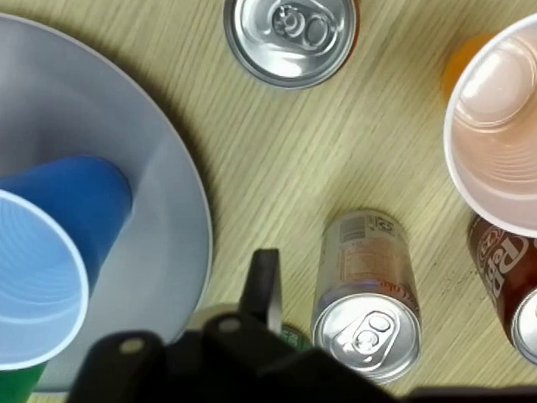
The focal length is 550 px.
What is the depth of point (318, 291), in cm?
28.6
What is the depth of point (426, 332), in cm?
39.7
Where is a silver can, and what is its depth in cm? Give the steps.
Location: (292, 1)
Edges: (223, 17), (357, 17)
Size in pixels = 357 − 223 = 134 px
Physical size ≈ 5.4 cm
Depth = focal length × physical size / size in pixels = 550 × 5.4 / 134 = 22.2 cm
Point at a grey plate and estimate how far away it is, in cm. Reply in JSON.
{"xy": [53, 104], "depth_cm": 34.3}
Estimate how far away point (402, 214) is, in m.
0.36
